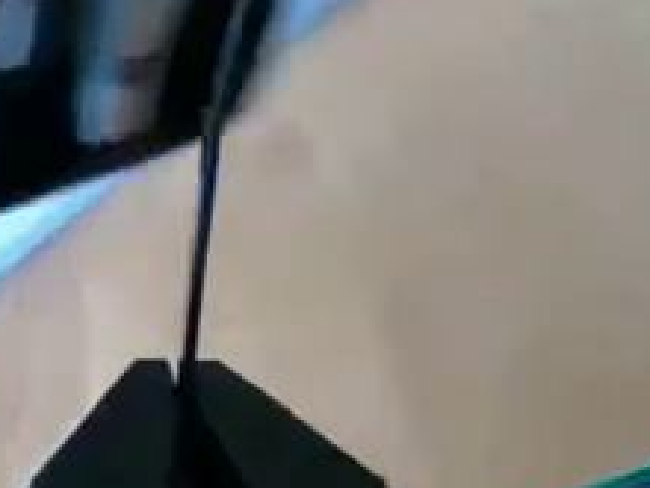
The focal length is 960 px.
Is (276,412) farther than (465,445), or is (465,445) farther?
(465,445)

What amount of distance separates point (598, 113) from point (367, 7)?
0.300 feet

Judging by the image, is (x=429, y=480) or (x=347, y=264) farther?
(x=347, y=264)

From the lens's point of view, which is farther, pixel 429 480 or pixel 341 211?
pixel 341 211

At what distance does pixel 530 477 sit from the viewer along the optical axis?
162 mm

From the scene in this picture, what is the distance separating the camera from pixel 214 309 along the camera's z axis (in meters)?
0.24

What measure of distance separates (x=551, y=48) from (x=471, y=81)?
18 mm

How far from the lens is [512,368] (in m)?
0.17

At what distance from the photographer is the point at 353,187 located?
0.754 ft

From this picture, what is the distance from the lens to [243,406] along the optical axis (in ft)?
0.30

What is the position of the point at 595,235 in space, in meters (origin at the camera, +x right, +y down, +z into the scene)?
(0.045, -0.002, 0.180)

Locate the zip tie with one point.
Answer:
(208,155)

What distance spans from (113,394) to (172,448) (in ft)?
0.05

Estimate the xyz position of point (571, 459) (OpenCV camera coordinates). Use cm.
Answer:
(3.6, 3.3, 15.9)

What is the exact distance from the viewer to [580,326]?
0.562ft

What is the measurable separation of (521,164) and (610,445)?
0.206ft

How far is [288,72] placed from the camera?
27.7cm

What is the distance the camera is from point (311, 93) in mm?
264
